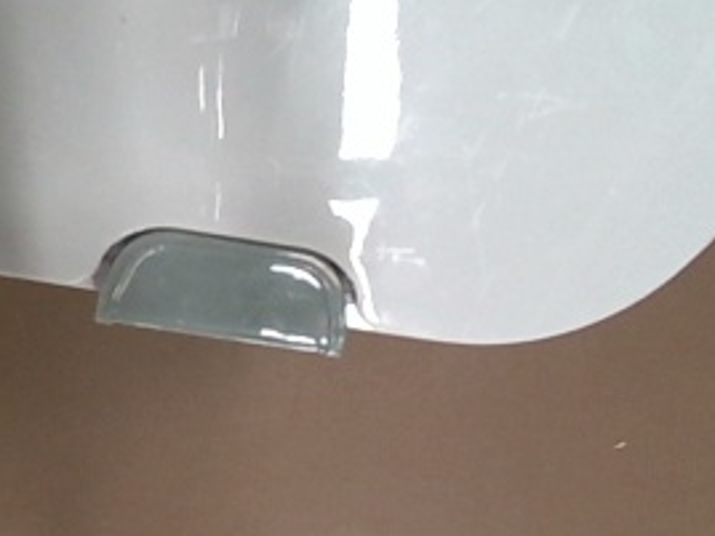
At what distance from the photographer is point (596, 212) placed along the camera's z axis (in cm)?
25.2

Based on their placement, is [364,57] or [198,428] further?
[198,428]

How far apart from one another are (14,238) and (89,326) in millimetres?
214

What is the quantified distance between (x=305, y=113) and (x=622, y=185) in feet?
0.24

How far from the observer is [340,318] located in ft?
0.85

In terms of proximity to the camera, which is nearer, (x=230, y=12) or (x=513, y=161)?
(x=230, y=12)

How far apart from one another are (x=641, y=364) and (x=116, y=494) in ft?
0.86

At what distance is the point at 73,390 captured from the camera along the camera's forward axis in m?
0.47

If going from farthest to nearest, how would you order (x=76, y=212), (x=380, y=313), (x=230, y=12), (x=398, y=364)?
(x=398, y=364) > (x=380, y=313) > (x=76, y=212) > (x=230, y=12)

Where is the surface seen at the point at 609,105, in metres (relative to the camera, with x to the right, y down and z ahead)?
(0.053, -0.034, 0.236)

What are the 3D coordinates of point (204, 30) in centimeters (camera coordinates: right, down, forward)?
(-3.2, -4.8, 21.8)

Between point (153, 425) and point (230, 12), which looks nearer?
point (230, 12)

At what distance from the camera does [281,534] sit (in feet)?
1.78

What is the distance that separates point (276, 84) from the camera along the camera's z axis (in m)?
0.23

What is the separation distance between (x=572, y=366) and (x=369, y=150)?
0.904 feet

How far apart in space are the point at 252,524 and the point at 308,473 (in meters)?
0.05

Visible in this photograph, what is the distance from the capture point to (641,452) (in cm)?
52.1

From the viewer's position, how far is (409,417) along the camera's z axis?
49.7 cm

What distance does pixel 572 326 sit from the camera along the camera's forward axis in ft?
0.89

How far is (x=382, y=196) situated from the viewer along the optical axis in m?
0.24

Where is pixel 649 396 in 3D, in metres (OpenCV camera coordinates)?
(0.135, 0.061, 0.499)

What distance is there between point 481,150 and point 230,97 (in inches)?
2.23

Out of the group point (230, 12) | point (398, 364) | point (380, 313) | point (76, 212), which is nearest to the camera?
point (230, 12)
